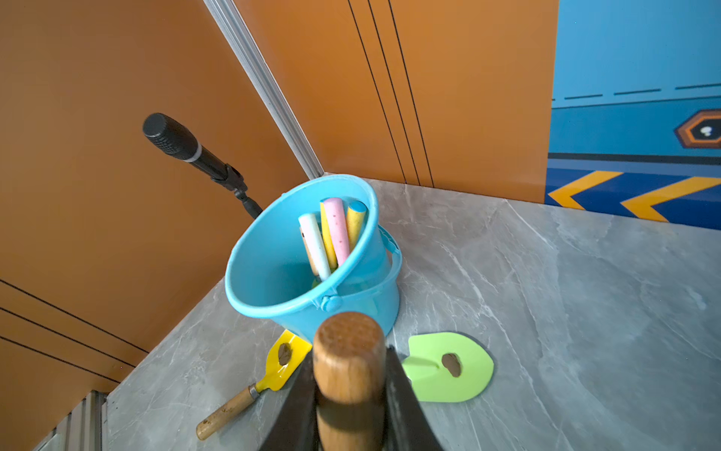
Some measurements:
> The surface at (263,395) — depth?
~38.7 cm.
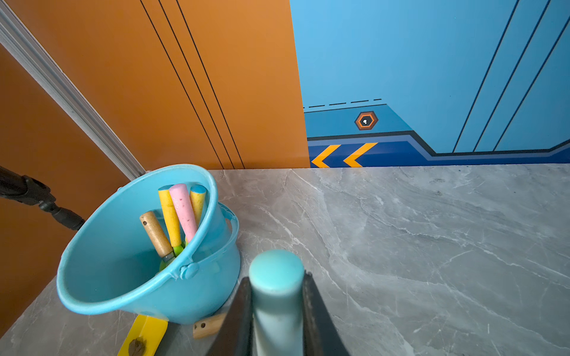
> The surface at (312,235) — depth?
~39.9 cm.
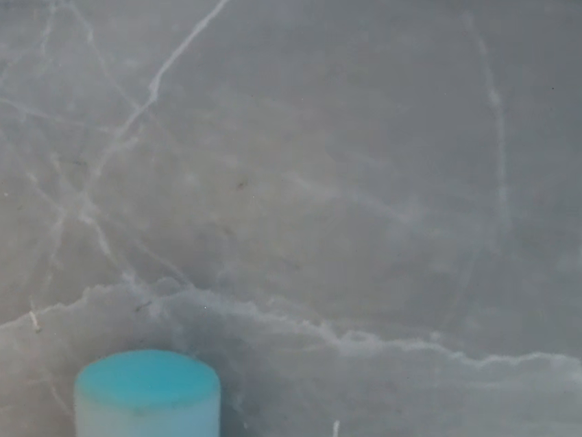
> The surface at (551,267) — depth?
~11.7 cm.
